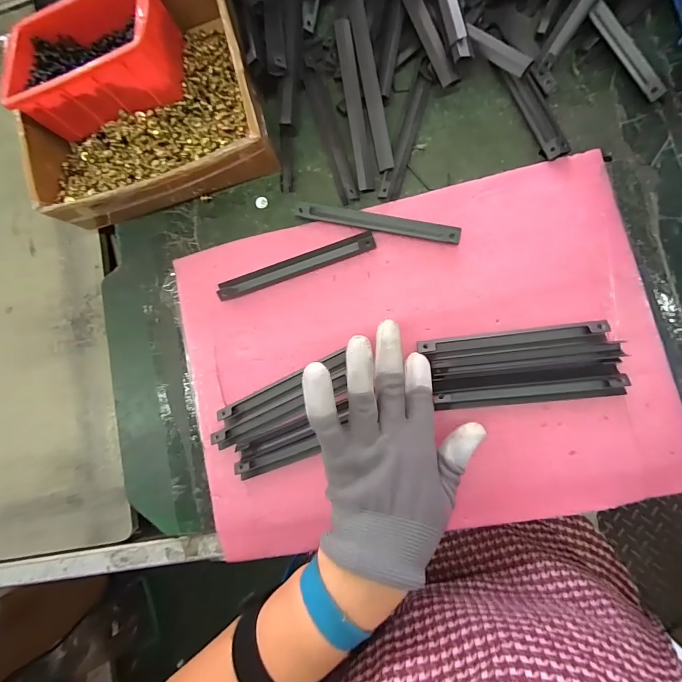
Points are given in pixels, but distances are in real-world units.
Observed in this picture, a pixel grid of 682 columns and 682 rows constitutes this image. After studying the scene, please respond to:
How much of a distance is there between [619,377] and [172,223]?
41.6 cm

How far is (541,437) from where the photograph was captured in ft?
0.94

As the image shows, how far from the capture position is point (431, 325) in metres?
0.31

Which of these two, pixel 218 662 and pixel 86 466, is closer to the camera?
pixel 218 662

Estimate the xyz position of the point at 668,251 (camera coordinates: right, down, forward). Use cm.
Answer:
(26.4, -7.3, 27.8)

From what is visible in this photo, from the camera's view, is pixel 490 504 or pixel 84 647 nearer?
pixel 490 504

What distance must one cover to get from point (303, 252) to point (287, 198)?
0.06 m

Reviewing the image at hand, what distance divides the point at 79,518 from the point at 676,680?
0.47 m

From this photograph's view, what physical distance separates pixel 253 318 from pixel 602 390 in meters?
0.30

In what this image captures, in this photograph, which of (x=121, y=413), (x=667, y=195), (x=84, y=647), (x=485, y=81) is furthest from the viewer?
(x=84, y=647)

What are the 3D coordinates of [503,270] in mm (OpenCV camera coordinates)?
(135, -60, 293)

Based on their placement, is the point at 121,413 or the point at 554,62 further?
the point at 121,413

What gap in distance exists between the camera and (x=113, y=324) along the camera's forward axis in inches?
14.44

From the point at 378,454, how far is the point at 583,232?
0.24 metres

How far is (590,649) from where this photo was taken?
0.692 feet

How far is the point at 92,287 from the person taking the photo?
1.245 feet

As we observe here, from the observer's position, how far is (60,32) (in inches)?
12.96

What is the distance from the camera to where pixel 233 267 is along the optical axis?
1.081 feet

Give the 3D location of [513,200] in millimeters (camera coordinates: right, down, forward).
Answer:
(145, -119, 293)

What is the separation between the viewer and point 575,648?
21.0cm

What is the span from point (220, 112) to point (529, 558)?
46.8cm

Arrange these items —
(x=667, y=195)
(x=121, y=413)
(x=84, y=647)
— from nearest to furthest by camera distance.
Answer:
(x=667, y=195) → (x=121, y=413) → (x=84, y=647)

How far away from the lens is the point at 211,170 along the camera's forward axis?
305 millimetres
